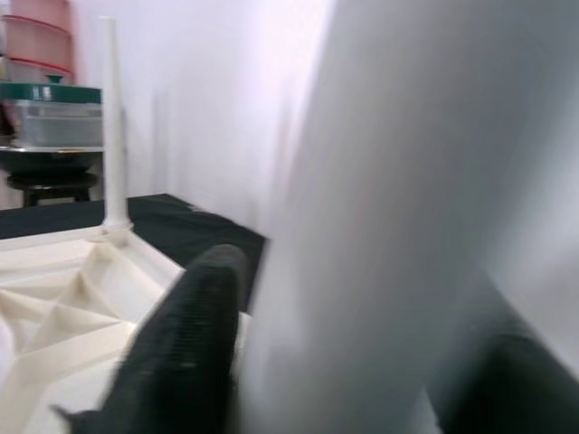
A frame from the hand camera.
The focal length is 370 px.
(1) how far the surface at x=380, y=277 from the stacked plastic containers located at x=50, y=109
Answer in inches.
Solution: approximately 48.9 inches
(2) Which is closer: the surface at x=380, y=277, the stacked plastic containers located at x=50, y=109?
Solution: the surface at x=380, y=277
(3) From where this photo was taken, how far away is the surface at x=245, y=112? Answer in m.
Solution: approximately 0.835 meters
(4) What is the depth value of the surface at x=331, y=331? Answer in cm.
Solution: approximately 8.4 centimeters
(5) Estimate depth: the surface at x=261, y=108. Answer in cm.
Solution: approximately 80.6 centimeters
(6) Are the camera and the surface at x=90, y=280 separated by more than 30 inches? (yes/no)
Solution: no
